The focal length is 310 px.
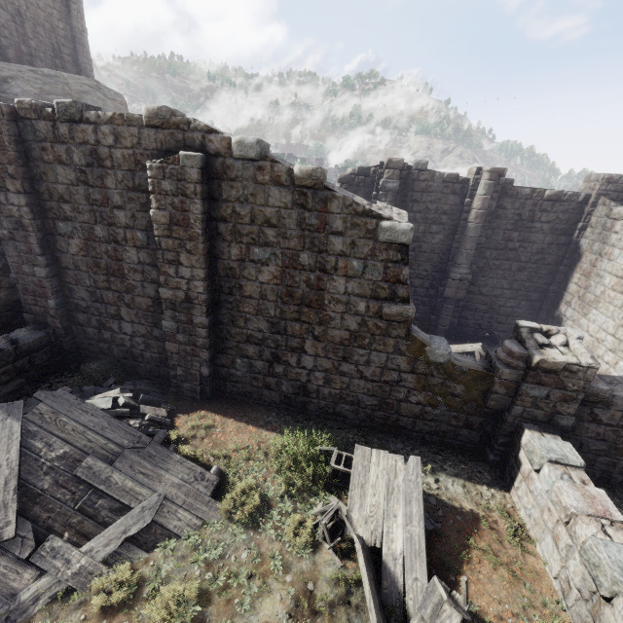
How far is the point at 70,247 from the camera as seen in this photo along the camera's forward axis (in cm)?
887

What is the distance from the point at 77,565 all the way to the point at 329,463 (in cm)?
489

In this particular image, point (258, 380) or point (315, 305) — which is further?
point (258, 380)

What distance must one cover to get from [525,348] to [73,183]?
1206 cm

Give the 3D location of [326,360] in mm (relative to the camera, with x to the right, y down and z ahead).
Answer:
(416, 1354, 8578)

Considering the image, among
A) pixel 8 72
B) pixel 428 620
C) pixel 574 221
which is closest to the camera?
pixel 428 620

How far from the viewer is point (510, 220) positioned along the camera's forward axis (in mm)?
14617

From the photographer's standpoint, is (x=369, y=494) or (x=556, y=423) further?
(x=556, y=423)

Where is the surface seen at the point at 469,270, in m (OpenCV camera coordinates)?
(7.83, -2.05, 15.41)

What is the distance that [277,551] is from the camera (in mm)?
5699

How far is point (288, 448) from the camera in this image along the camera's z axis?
741 centimetres

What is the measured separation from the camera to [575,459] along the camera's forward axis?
6492 mm

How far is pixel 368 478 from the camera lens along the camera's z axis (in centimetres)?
673

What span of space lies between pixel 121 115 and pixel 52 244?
443cm

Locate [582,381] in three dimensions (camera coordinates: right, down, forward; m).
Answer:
(6.11, 1.57, 7.02)

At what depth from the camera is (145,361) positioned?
9.97 meters

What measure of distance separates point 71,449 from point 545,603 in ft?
30.0

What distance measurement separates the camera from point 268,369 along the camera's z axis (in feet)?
29.8

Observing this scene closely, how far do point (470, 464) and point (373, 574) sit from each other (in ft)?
14.5

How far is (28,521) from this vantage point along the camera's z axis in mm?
5219

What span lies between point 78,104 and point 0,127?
2.13 m

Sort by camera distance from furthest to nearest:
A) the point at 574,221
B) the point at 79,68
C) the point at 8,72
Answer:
the point at 79,68, the point at 8,72, the point at 574,221

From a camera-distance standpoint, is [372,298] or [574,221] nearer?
[372,298]
